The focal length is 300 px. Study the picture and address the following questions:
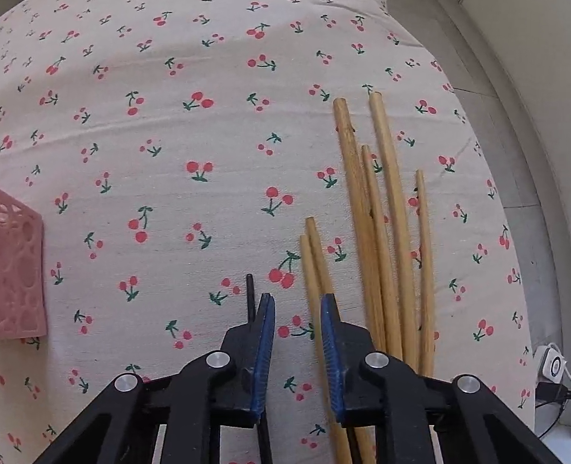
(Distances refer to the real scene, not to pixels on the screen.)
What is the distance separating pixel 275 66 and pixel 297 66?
0.01 meters

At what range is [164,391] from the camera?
2.80 inches

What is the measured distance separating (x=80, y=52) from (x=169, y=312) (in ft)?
0.63

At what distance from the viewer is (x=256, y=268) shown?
0.460 ft

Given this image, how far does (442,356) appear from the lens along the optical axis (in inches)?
5.53

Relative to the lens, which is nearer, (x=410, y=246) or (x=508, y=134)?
(x=410, y=246)

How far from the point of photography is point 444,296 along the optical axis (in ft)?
0.49

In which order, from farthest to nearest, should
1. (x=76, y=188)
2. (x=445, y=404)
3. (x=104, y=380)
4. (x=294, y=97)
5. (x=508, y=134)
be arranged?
1. (x=508, y=134)
2. (x=294, y=97)
3. (x=76, y=188)
4. (x=104, y=380)
5. (x=445, y=404)

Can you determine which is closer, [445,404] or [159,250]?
[445,404]

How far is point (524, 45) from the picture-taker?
40.9 cm

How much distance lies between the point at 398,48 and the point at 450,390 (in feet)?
0.78

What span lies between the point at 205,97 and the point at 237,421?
16.0 centimetres

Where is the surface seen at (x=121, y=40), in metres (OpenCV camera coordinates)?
(-0.117, -0.133, 0.156)

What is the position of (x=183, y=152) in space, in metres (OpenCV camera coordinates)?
(-0.054, -0.042, 0.149)

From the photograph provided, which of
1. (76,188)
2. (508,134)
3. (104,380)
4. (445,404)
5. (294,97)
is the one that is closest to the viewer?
(445,404)

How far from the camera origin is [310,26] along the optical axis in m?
0.18

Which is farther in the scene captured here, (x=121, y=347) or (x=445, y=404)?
(x=121, y=347)

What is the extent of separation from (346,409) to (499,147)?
697 millimetres

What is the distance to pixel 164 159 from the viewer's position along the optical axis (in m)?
0.15

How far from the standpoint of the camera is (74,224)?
0.13m

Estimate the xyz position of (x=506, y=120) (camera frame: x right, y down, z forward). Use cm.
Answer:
(54.6, -28.0, 56.0)

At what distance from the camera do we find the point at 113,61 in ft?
0.50

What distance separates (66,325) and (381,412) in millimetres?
149
